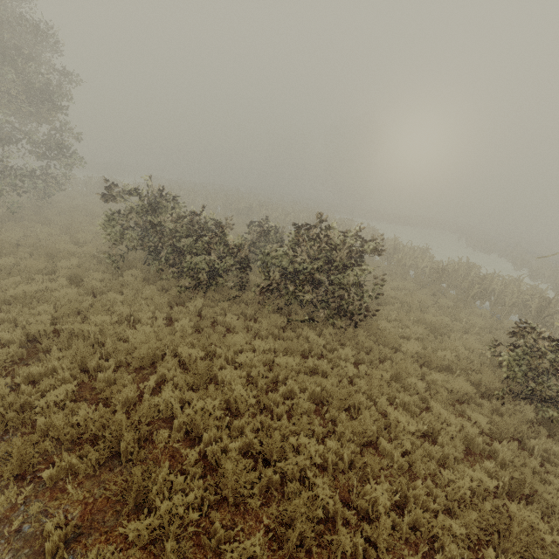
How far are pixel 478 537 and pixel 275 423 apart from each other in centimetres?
358

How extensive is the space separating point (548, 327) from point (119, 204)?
1092 inches

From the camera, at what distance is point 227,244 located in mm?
9984

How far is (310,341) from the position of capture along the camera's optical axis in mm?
8281

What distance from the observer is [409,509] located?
445 centimetres

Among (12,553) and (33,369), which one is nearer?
(12,553)

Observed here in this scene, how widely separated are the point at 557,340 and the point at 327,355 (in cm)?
528

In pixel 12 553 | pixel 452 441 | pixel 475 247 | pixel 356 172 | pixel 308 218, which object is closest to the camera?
pixel 12 553

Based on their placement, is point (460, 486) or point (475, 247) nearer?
point (460, 486)

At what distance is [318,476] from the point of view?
459cm

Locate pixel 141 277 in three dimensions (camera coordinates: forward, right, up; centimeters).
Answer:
(1055, -519, 8)

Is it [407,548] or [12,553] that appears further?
[407,548]

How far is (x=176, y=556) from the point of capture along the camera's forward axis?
348 cm

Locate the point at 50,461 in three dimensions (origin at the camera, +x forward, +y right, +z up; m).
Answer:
(4.38, -3.59, -2.85)

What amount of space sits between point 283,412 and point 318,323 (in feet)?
12.4

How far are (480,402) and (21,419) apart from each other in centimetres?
990

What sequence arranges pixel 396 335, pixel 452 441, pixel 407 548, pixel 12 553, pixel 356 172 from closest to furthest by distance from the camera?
pixel 12 553
pixel 407 548
pixel 452 441
pixel 396 335
pixel 356 172

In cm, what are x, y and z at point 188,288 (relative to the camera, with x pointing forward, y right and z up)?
(999, -326, -33)

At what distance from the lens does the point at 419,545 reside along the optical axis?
412cm

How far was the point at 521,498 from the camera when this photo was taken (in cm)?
507

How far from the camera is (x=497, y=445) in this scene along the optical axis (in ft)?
19.0
